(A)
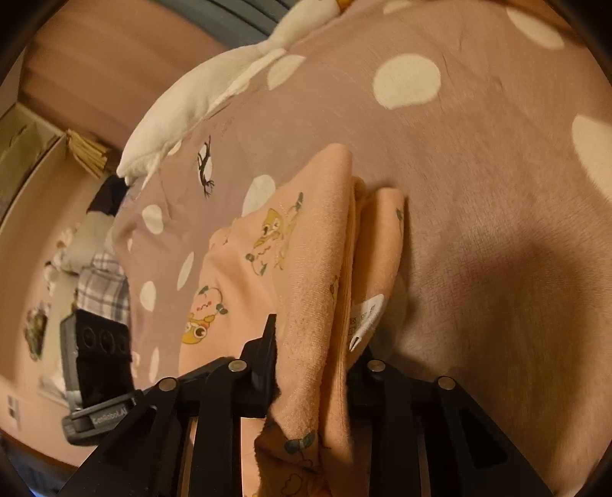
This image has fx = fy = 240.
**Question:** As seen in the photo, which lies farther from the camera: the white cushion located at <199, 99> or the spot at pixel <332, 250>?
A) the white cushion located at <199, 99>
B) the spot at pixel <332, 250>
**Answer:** A

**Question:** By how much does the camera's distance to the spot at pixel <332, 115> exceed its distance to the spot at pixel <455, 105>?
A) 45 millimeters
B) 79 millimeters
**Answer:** B

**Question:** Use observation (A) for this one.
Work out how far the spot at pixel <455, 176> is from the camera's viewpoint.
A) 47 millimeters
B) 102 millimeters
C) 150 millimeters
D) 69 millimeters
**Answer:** B

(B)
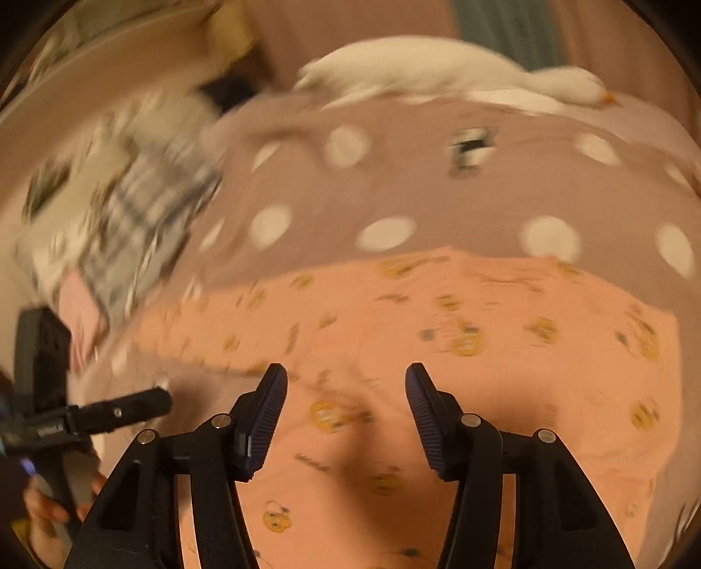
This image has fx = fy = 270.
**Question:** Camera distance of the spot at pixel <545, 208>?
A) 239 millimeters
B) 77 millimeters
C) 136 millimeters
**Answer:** A

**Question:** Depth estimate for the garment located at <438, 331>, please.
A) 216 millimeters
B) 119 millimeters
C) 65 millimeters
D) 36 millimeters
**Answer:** A

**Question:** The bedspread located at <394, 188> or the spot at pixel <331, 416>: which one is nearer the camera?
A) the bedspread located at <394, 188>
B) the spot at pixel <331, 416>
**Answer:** B

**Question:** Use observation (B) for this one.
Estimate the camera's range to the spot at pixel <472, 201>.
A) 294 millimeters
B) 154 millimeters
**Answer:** A

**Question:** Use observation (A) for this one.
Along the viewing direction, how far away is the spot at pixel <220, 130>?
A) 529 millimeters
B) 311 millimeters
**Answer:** B

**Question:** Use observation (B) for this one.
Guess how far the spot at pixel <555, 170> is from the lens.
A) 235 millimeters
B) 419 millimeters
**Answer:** A

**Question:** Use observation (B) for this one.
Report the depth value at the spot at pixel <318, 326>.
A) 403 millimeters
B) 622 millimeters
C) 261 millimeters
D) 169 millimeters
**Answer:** C

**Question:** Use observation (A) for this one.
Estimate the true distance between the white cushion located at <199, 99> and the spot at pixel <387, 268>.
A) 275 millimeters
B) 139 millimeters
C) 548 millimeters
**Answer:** C

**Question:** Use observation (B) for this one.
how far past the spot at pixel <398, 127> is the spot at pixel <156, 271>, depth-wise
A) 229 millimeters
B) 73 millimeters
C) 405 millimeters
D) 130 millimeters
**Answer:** D

